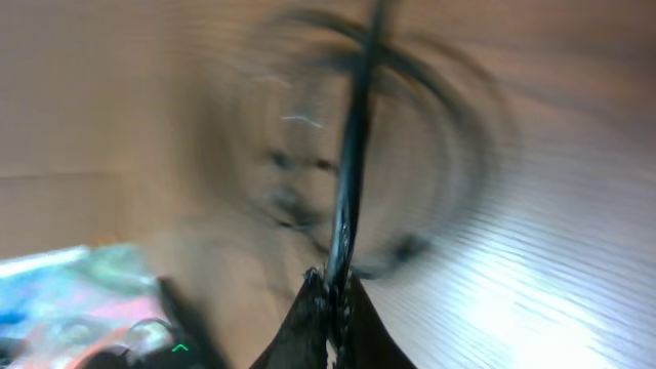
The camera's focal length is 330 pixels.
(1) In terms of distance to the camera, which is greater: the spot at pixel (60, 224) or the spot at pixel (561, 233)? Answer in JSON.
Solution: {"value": "spot at pixel (60, 224)"}
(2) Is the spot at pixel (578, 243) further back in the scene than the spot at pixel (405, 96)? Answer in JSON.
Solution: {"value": false}
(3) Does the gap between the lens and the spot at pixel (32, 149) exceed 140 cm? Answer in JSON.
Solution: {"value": false}
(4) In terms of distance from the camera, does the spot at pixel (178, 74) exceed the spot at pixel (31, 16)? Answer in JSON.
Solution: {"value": false}
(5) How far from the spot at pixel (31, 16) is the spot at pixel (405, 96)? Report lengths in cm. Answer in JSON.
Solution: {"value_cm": 88.2}
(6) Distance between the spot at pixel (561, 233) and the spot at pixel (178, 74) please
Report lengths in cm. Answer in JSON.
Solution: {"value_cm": 51.4}
